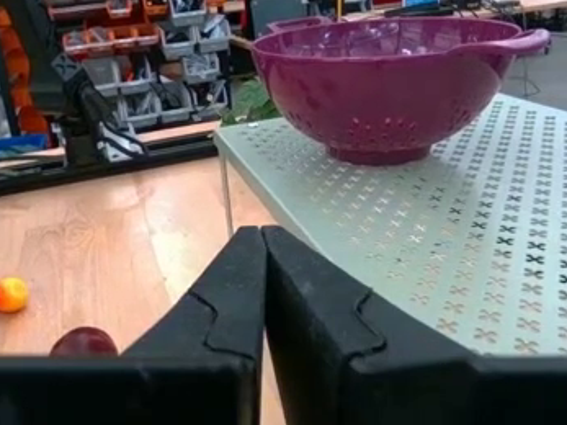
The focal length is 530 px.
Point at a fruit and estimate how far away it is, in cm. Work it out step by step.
Pixel: (85, 340)
Edge pixels: (58, 341), (111, 341)
Size in the image = 111 - 58 = 53 px
Physical size: about 3.7 cm
Depth = focal length * physical size / size in the image = 530 * 3.7 / 53 = 37.0 cm
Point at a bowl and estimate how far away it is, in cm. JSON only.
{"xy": [379, 82], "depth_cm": 25.3}
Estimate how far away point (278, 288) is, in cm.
8.5
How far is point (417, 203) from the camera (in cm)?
26.3
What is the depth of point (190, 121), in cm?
251.0
